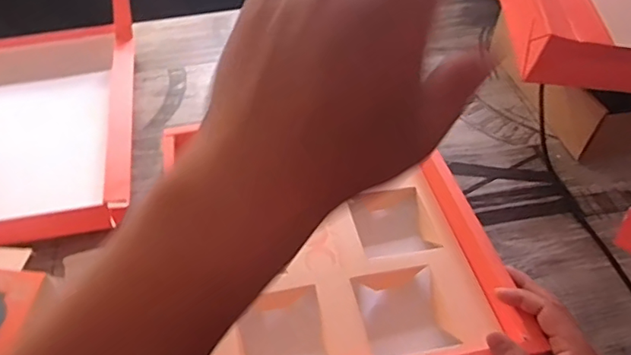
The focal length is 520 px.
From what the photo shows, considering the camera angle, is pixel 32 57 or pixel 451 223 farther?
pixel 32 57

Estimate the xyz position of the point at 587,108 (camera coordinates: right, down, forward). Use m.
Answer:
(0.333, -0.086, 0.665)

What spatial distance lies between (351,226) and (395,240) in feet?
0.209

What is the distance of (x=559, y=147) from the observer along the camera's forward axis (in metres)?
0.718

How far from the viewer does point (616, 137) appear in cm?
71.4

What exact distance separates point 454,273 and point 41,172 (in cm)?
54.4

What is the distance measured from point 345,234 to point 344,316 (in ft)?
0.309

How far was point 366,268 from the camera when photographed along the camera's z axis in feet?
1.797

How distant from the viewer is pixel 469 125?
29.15 inches

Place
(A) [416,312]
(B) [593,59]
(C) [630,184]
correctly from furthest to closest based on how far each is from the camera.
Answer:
(C) [630,184] > (B) [593,59] > (A) [416,312]

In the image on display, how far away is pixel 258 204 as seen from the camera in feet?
0.622

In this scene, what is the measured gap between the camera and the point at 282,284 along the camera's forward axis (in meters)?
0.536

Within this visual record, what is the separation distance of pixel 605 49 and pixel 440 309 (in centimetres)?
34.5

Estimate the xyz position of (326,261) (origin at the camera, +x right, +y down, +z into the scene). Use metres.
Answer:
(0.010, 0.089, 0.551)

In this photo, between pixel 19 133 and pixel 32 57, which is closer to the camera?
pixel 19 133

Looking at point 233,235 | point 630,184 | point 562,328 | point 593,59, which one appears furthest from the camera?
point 630,184

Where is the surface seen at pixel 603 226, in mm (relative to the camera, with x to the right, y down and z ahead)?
(332, 56, 628)

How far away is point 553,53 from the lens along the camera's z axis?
0.604 m

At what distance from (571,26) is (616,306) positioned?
31.1 cm

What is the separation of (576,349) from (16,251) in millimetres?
560

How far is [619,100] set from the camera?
2.150 ft

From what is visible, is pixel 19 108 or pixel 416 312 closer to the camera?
pixel 416 312

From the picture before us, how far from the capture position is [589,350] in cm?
44.6
